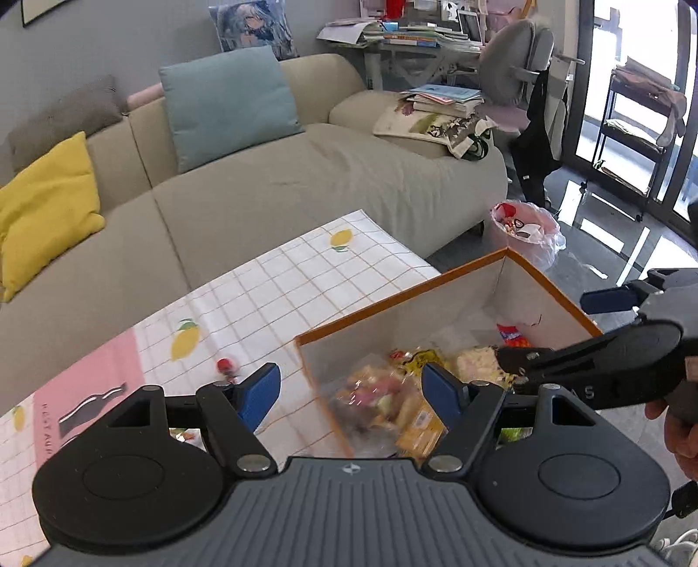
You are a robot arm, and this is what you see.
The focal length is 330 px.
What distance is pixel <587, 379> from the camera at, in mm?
Estimated at 118 mm.
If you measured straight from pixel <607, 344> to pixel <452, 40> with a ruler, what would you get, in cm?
The distance is about 118 cm.
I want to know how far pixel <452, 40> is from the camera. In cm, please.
84 cm.
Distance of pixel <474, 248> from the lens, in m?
Depth: 1.06 m.
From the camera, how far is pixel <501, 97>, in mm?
Looks like 951 mm.
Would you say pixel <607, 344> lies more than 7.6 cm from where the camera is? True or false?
True.
